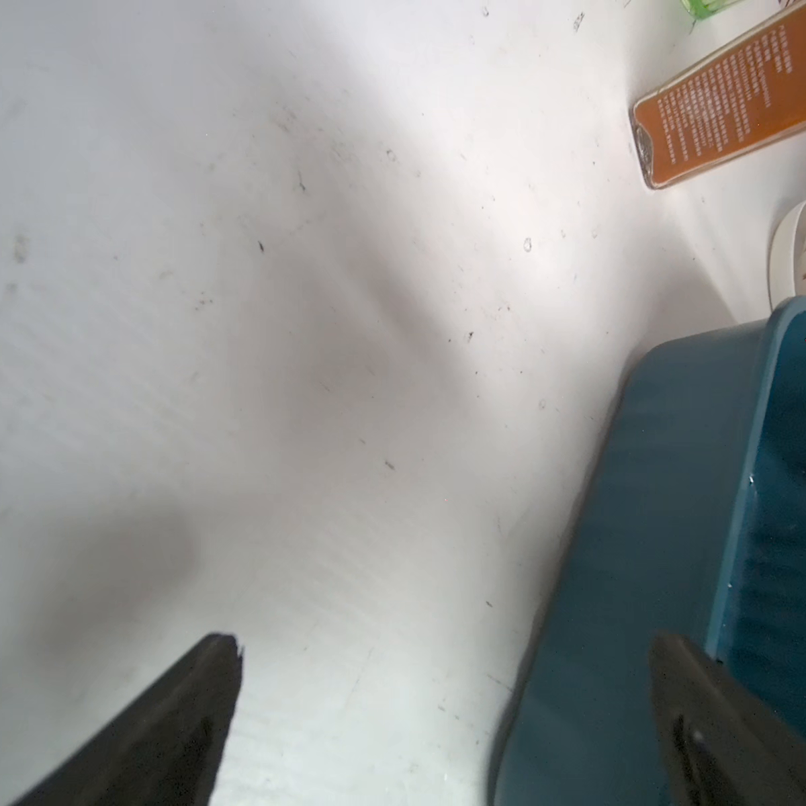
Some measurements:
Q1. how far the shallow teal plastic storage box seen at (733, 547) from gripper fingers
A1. About 91 millimeters.

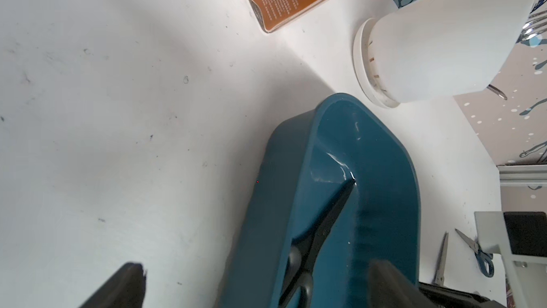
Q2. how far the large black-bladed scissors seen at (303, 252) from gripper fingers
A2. About 157 millimeters.

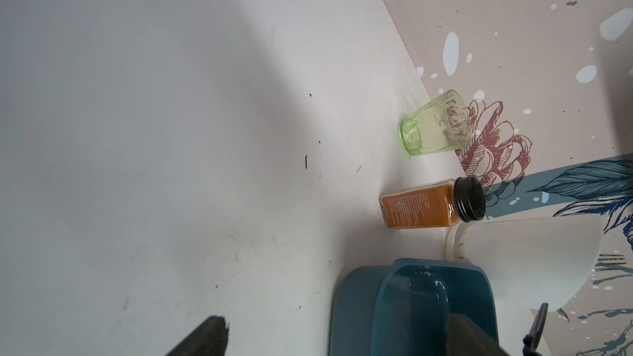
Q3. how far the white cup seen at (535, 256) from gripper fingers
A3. About 322 millimeters.

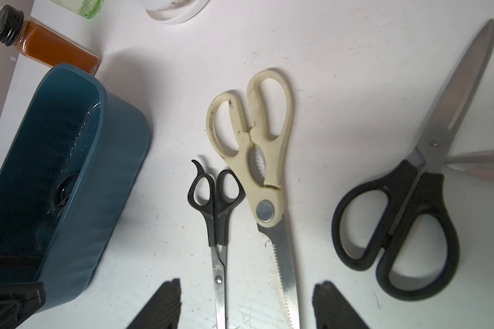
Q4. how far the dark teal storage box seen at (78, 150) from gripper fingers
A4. About 313 millimeters.

